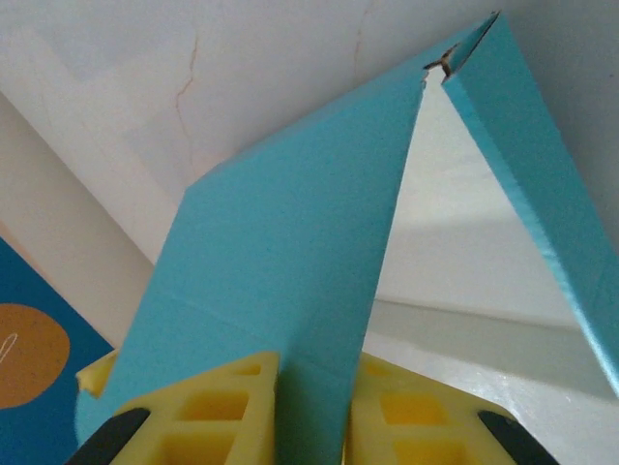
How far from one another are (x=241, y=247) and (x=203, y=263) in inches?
1.30

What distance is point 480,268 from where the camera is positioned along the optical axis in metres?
0.185

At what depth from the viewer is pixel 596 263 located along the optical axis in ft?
0.365

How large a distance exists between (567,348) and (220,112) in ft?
0.758

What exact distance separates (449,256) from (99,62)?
0.976 feet

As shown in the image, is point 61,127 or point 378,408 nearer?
point 378,408

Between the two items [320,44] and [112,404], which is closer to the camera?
[320,44]

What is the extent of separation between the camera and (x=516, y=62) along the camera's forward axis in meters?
0.097

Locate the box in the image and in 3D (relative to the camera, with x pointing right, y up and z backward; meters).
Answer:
(291, 223), at (-0.005, 0.003, -0.109)

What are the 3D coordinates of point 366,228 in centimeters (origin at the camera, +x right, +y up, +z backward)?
(1.2, 0.1, -8.1)

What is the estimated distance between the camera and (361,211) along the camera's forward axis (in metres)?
0.085

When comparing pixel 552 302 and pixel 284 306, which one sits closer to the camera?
pixel 284 306

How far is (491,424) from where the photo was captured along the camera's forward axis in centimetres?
6.0

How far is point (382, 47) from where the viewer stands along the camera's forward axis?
5.71 inches

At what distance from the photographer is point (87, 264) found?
65.0 cm

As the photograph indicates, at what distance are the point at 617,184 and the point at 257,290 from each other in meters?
0.122

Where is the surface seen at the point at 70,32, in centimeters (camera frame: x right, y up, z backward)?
(-18.7, 15.7, -29.6)

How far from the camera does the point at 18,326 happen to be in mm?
587
